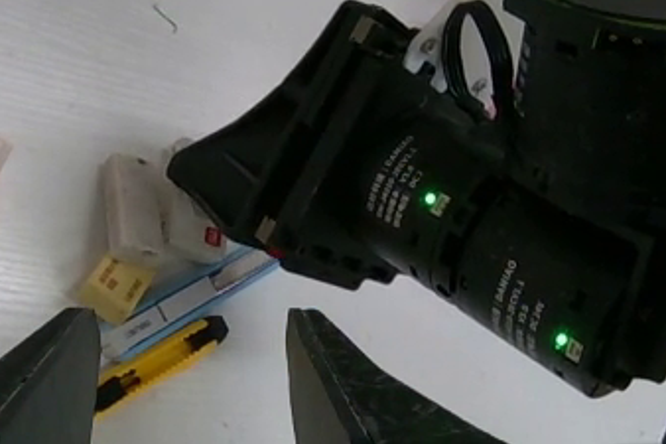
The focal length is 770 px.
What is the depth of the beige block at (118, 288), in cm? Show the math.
Physical span ≈ 2.3 cm
Endpoints: (91, 271), (139, 302)
Span in the image = √((139 - 91)² + (302 - 271)²) = 57 px
Depth = focal length × physical span / span in the image = 770 × 2.3 / 57 = 31.1 cm
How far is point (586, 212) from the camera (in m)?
0.204
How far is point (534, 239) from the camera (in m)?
0.223
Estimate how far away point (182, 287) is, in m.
0.350
